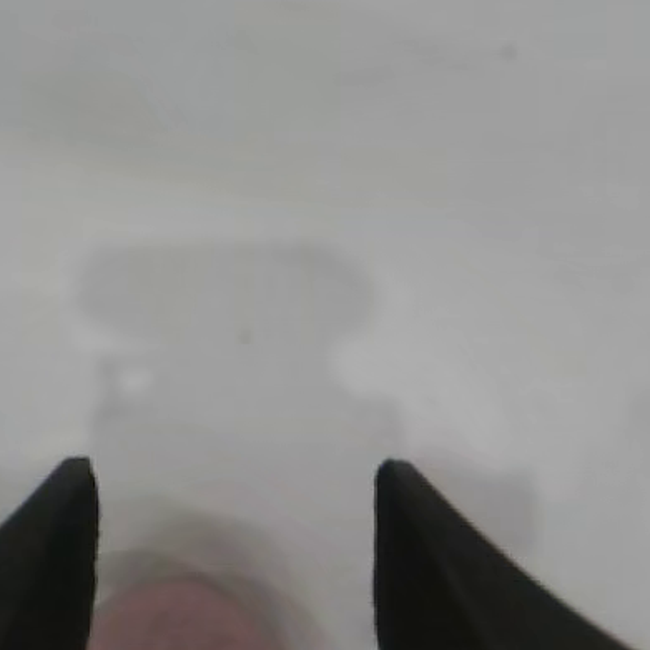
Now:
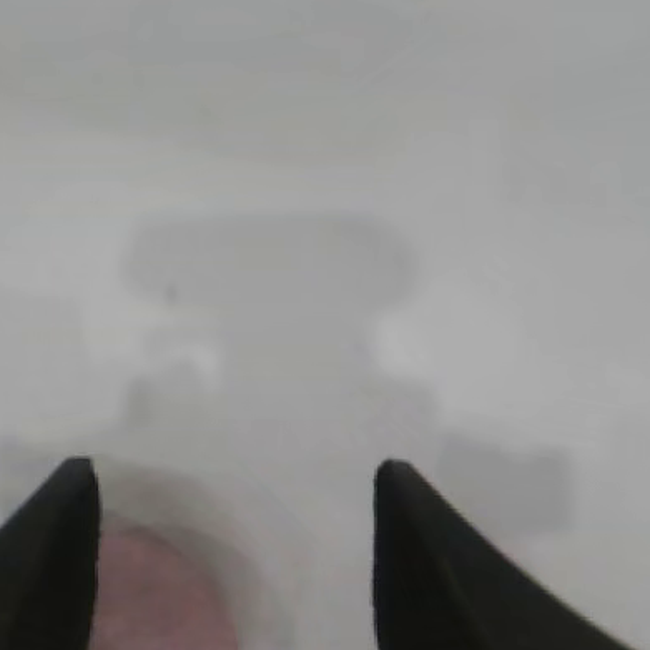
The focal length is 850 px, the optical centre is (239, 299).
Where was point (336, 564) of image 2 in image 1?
hidden
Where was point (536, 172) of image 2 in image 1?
[613, 236]
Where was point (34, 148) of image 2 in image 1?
[111, 181]
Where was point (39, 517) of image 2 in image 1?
on the gripper
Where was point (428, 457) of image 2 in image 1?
[495, 516]
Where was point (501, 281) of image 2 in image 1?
[575, 343]
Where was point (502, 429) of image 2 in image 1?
[571, 492]
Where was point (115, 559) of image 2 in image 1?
[174, 607]
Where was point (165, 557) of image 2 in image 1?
[225, 607]
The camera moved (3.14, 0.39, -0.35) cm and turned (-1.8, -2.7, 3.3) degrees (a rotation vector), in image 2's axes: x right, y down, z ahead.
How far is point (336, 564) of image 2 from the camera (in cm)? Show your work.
Match in image 1: hidden, so can't triangulate
Depth ≈ 23.3 cm
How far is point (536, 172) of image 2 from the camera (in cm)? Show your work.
Match in image 1: (613, 236)
Lens distortion: small
With the camera's turn undone = (613, 236) rotated by (1.8, 2.7, -3.3) degrees = (658, 184)
Parallax in x = 658 − 536 = 122 px
Pixels from centre = 658 − 239 = 419 px
Depth = (focal length × move right − pixels from centre × move ahead) ÷ parallax = (850 × 3.14 − 419 × (-0.35)) ÷ 122 = (2669 − (-146.65)) ÷ 122 = 2815.65 ÷ 122 = 23.1 cm
